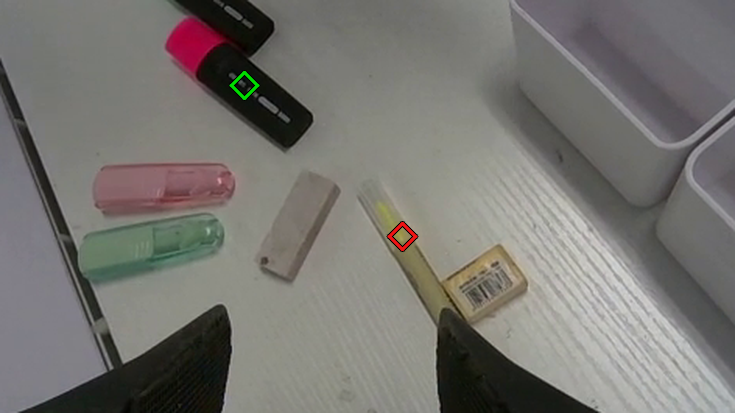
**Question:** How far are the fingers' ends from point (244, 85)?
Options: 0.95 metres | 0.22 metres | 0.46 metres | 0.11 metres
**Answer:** 0.22 metres

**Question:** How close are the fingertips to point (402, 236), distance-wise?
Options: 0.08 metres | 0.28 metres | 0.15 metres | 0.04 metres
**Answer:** 0.15 metres

